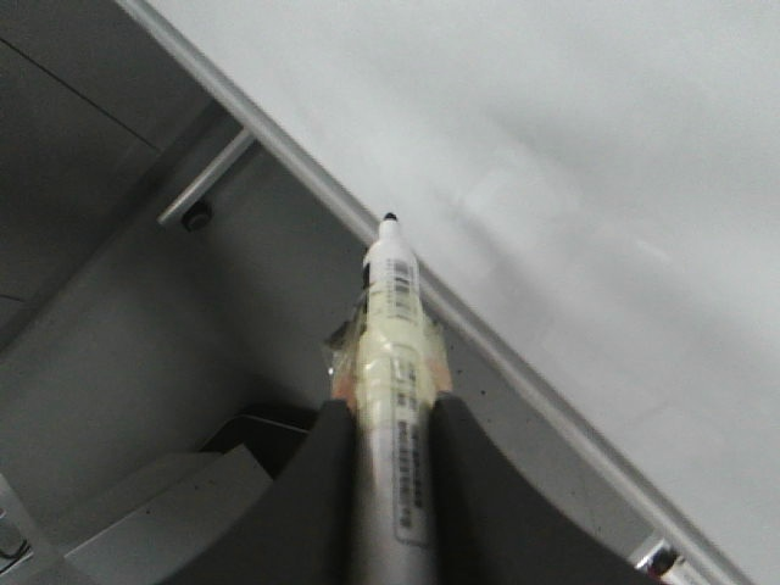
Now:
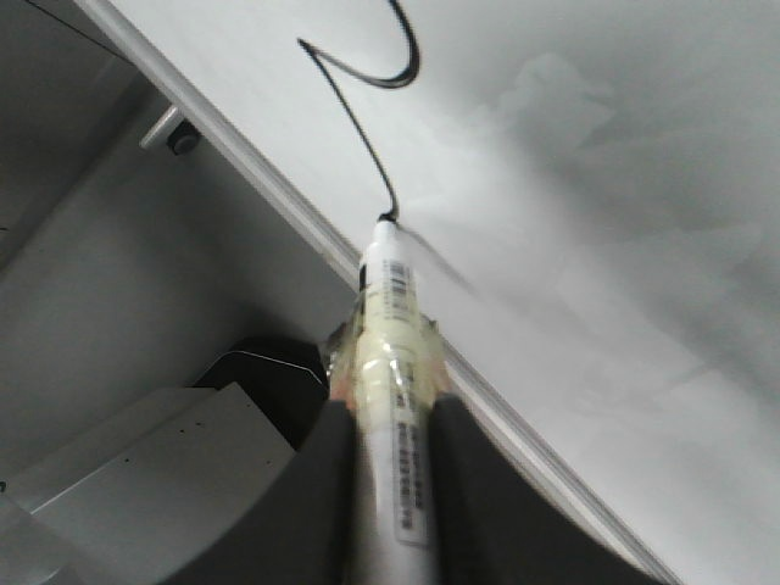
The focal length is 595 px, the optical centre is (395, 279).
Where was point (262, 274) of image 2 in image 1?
[267, 343]
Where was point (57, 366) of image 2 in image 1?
[58, 434]
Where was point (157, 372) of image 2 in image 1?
[159, 439]
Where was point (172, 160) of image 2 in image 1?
[185, 235]
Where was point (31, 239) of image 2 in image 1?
[41, 310]
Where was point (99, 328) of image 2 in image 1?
[103, 396]
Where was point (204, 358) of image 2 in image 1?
[206, 425]
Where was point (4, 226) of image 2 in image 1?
[19, 296]
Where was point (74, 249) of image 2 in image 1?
[84, 319]
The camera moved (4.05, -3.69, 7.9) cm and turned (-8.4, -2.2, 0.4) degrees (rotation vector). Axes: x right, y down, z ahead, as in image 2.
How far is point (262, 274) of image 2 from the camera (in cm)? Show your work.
Same point in image 1: (267, 343)
Lens distortion: small
Corrected for the turn = (267, 343) rotated by (8.4, 2.2, -0.4) degrees = (291, 256)
Parallax in x = 291 - 262 = 29 px
Pixels from centre = 291 - 395 = -104 px
Depth = (focal length × move right - pixels from centre × move ahead) / parallax = (595 × 4.05 - (-104) × 7.9) / 29 = (2409.75 - (-821.6)) / 29 = 3231.35 / 29 = 111.4 cm
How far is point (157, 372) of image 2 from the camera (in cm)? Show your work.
Same point in image 1: (159, 439)
Lens distortion: small
Corrected for the turn = (159, 439) rotated by (8.4, 2.2, -0.4) degrees = (192, 348)
Parallax in x = 192 - 157 = 35 px
Pixels from centre = 192 - 395 = -203 px
Depth = (focal length × move right - pixels from centre × move ahead) / parallax = (595 × 4.05 - (-203) × 7.9) / 35 = (2409.75 - (-1603.7)) / 35 = 4013.45 / 35 = 114.7 cm
